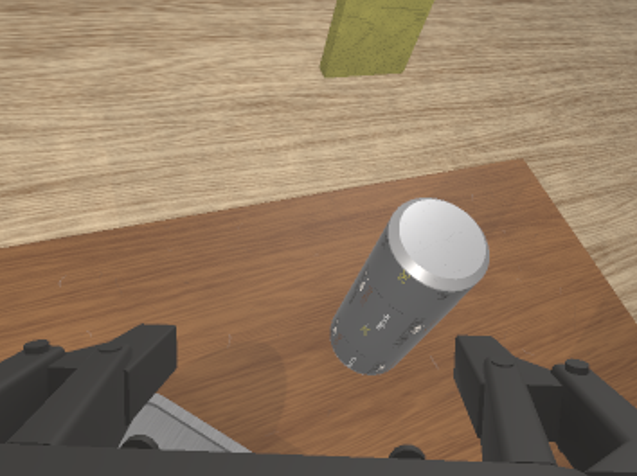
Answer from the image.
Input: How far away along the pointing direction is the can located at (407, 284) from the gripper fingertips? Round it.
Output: roughly 4 inches
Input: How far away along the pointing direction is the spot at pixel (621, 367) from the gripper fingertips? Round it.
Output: roughly 10 inches
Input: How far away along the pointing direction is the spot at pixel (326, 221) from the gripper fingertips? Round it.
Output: roughly 11 inches
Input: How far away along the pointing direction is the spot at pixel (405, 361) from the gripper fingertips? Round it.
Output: roughly 8 inches
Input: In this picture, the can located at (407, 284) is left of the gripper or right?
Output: right
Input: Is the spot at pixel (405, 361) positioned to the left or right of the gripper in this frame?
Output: right
